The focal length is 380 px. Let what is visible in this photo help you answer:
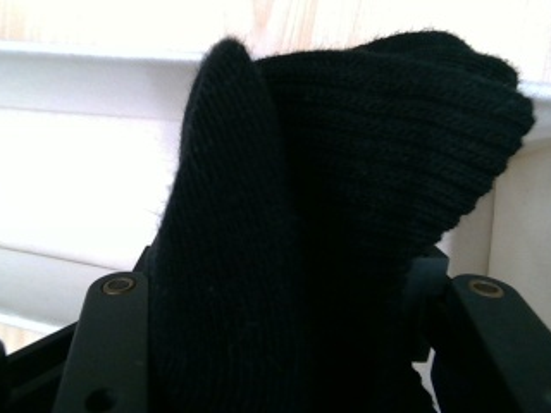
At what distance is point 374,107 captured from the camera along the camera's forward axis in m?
0.064

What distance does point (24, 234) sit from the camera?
233mm

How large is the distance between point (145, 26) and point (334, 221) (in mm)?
227

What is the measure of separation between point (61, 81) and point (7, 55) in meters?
0.027

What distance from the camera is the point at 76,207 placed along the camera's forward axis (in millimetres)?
229

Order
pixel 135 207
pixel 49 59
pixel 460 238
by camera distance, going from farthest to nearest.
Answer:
pixel 135 207
pixel 460 238
pixel 49 59

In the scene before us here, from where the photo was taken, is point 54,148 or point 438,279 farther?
point 54,148

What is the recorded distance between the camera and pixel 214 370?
2.24 inches

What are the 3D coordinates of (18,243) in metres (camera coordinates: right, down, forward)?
(-0.171, 0.025, 0.234)

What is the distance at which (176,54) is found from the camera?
124mm

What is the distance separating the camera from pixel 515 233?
0.177 m

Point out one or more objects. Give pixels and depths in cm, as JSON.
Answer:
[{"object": "black knitted cloth", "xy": [329, 224], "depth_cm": 6.8}]

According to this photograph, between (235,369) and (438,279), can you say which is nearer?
(235,369)

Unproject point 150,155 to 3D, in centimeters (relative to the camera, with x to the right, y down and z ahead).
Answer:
(-7.7, -3.1, 22.5)

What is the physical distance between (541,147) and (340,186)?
0.470 ft

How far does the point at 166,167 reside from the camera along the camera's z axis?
0.223m

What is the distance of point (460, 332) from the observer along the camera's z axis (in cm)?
7.4
